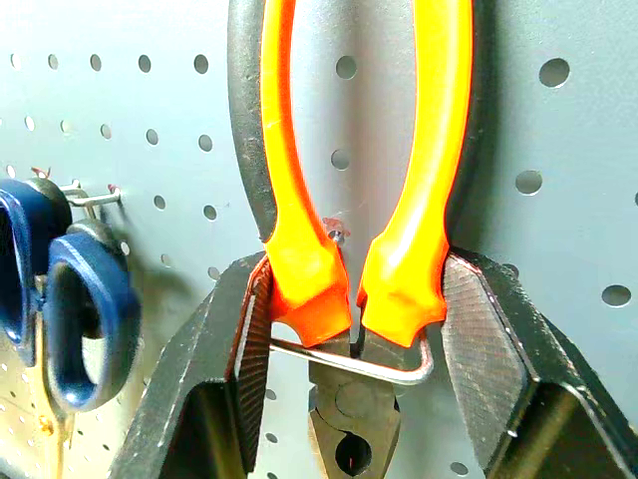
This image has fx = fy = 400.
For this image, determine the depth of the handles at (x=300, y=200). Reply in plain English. That's 8.0 cm.
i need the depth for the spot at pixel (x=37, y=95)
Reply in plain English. That's 16.6 cm.
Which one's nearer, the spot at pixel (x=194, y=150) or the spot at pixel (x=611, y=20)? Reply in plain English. The spot at pixel (x=611, y=20), by the look of it.
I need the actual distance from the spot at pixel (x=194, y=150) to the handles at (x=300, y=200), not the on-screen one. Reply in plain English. Roughly 7.4 cm.
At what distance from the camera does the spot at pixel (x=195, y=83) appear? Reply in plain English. Looks like 12.9 cm.
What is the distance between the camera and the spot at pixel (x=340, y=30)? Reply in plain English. 10.6 cm.
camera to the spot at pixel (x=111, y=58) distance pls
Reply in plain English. It's 14.1 cm away.
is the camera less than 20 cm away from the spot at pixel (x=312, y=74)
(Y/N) Y
